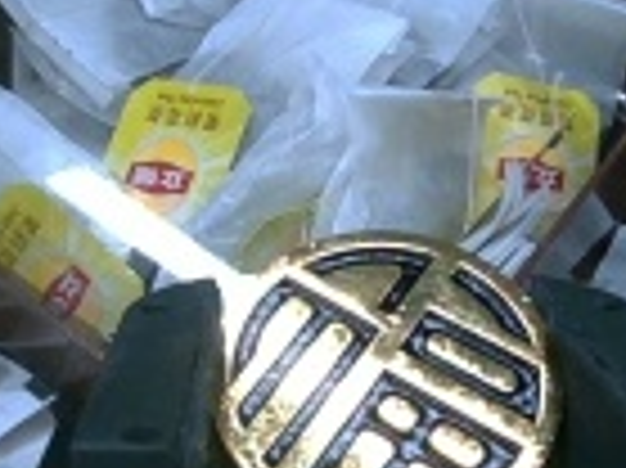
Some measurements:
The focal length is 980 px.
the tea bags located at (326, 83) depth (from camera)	171 millimeters
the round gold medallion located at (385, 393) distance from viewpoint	90 millimeters
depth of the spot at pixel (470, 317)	95 millimeters
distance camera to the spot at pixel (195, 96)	180 millimeters
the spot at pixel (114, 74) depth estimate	187 millimeters
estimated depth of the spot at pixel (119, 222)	168 millimeters
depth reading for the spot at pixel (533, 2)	198 millimeters
